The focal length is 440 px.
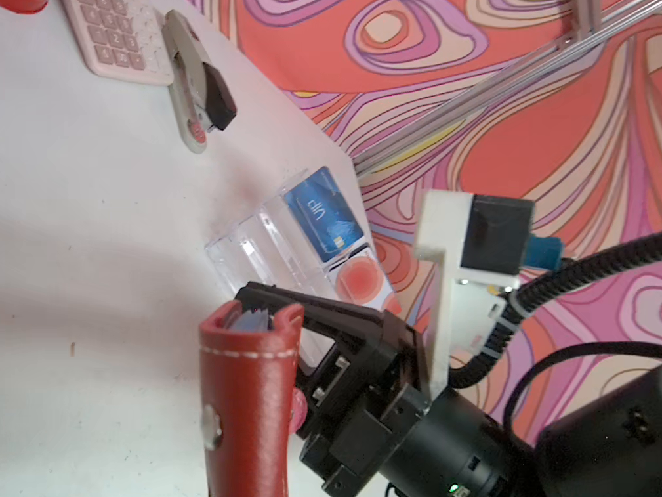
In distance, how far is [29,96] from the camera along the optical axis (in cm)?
31.1

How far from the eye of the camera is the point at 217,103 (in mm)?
460

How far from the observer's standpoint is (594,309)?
79.3 centimetres

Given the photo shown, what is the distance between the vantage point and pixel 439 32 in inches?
33.52

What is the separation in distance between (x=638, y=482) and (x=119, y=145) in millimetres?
402

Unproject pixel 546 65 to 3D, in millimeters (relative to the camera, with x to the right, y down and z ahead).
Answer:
(376, -306, 940)

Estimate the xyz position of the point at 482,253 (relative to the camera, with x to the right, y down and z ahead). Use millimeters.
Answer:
(62, 3, 207)

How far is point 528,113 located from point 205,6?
2.033 feet

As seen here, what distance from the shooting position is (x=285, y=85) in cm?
83.6

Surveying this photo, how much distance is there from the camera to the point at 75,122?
0.344 meters

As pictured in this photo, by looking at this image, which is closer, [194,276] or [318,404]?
[318,404]

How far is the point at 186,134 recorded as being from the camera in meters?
0.473

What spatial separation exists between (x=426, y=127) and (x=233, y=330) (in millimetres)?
993

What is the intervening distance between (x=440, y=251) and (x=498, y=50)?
825mm

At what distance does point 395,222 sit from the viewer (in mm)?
1005

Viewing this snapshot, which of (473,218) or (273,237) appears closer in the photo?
(473,218)

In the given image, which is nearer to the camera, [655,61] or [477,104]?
[655,61]

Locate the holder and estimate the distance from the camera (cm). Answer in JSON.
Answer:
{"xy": [246, 424], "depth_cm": 6.8}
